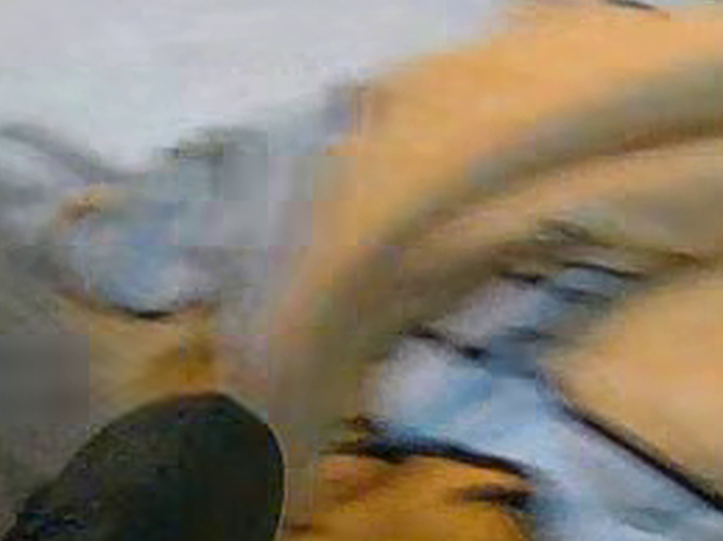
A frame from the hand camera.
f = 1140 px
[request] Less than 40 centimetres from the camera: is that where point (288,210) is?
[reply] No
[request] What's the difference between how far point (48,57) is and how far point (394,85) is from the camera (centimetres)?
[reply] ~27.2 centimetres
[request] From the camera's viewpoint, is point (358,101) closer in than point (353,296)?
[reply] No
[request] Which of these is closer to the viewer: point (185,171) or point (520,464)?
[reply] Point (520,464)
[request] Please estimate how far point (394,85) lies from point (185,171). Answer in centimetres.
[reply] ~11.6 centimetres
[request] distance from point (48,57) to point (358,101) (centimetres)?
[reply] ~33.0 centimetres
